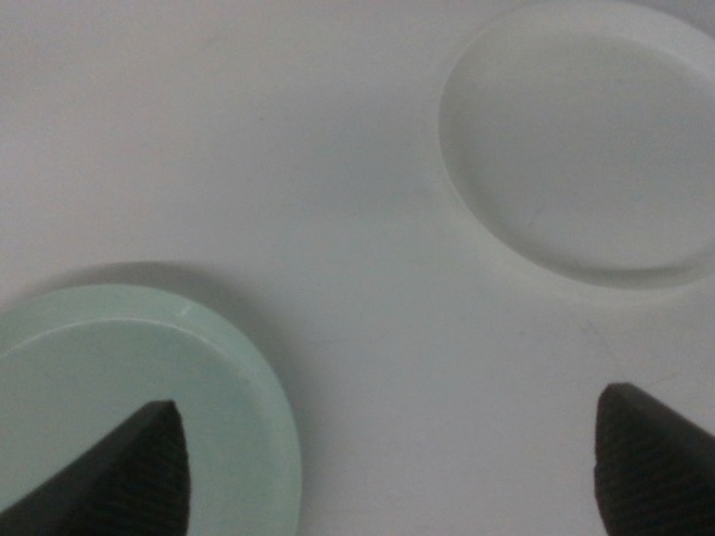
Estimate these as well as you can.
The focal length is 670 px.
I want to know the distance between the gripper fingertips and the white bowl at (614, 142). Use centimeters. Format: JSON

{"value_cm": 31.1}

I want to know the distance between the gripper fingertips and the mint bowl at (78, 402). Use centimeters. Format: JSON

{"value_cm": 24.5}

